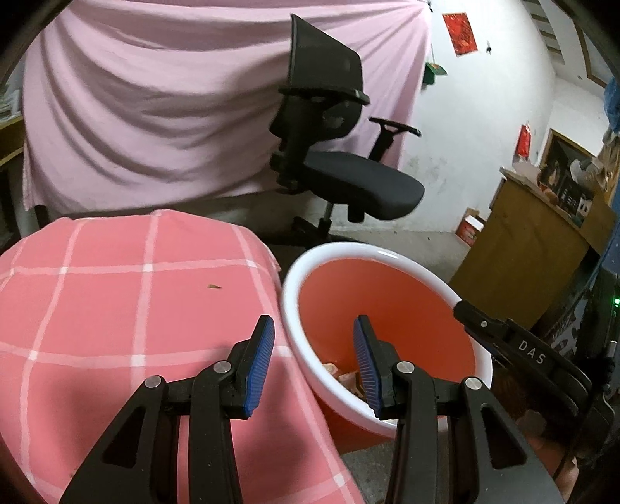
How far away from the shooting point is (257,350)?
91 millimetres

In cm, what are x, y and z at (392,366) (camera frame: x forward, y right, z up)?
(7.9, 3.0, -3.9)

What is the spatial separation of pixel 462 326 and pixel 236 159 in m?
0.92

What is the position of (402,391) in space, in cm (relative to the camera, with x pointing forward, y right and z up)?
(6.9, 3.1, -4.5)

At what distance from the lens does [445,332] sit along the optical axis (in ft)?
1.00

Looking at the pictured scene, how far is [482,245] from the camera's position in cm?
69.9

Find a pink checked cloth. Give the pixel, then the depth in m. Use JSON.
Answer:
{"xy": [116, 310], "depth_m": 0.139}

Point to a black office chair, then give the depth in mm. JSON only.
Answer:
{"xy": [341, 171], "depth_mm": 598}

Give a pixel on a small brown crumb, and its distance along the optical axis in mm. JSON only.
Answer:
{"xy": [213, 287], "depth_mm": 194}

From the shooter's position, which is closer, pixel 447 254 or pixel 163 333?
pixel 163 333

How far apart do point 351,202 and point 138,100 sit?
81.2cm

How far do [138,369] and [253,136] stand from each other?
911 millimetres

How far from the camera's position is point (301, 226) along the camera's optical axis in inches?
44.14

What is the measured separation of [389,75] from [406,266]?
103.2cm

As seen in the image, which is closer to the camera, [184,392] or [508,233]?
[184,392]

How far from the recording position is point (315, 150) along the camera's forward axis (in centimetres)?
94.1

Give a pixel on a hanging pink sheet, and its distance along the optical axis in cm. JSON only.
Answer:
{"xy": [155, 97], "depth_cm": 53.7}

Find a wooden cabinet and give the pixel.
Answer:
[527,252]

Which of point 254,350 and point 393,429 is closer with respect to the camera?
point 254,350

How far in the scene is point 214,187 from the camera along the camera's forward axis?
0.88 meters

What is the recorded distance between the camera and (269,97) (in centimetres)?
73.9

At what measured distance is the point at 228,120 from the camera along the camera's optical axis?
0.74 metres
